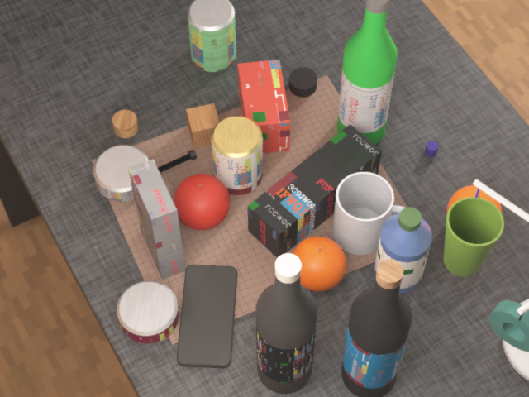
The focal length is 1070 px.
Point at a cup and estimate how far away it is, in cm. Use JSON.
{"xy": [471, 228], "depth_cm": 141.1}
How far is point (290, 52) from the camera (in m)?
1.774
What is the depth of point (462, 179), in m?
1.643
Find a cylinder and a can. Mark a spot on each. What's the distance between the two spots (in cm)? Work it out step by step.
Cylinder: at (125, 123), depth ~ 167.0 cm
Can: at (148, 312), depth ~ 148.4 cm
Gap across the image ~ 28.0 cm
Depth gap = 167.0 - 148.4 = 18.6 cm
Straight-line distance = sqrt(gap across the image**2 + depth gap**2) = sqrt(28.0**2 + 18.6**2) = 33.6 cm
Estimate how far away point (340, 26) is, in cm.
180.3
